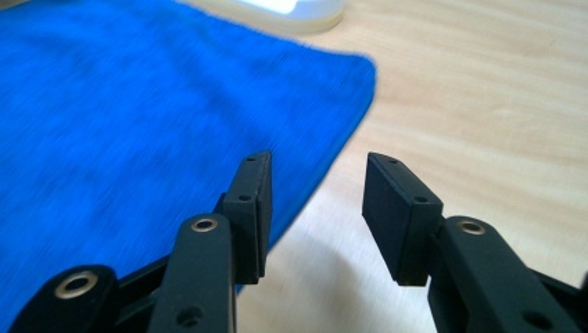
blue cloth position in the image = (139,125)
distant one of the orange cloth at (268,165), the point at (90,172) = No orange cloth in this image.
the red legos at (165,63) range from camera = Not in the image.
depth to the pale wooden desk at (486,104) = 0.181 m.
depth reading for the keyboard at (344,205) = Not in this picture.
